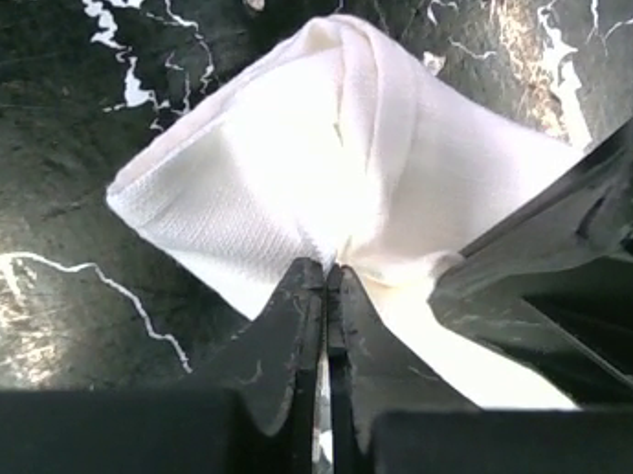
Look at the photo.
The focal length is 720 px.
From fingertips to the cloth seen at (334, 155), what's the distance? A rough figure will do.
1 inch
